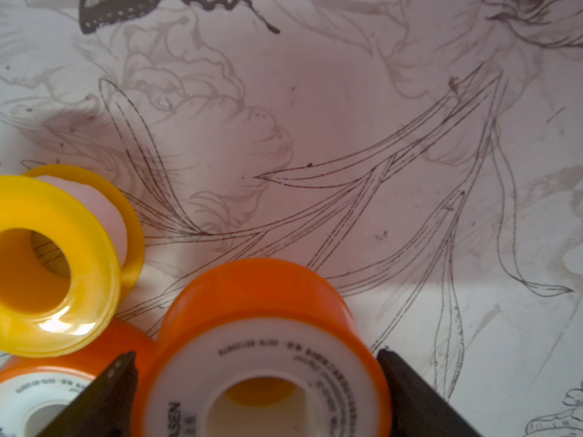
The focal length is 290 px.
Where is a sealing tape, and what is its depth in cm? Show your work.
Position in the image: (256, 305)
Endpoints: (152, 364), (377, 364)
Apparent size = 377 - 152 = 225 px
Real size ≈ 5.7 cm
Depth = focal length × real size / apparent size = 290 × 5.7 / 225 = 7.3 cm
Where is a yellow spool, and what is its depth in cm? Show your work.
Position in the image: (33, 313)
Endpoints: (19, 176), (55, 355)
Apparent size = √((55 - 19)² + (355 - 176)²) = 183 px
Real size ≈ 5.7 cm
Depth = focal length × real size / apparent size = 290 × 5.7 / 183 = 9.0 cm
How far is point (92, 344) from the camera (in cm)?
10.9
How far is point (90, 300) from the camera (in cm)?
9.5
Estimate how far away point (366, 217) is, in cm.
11.5
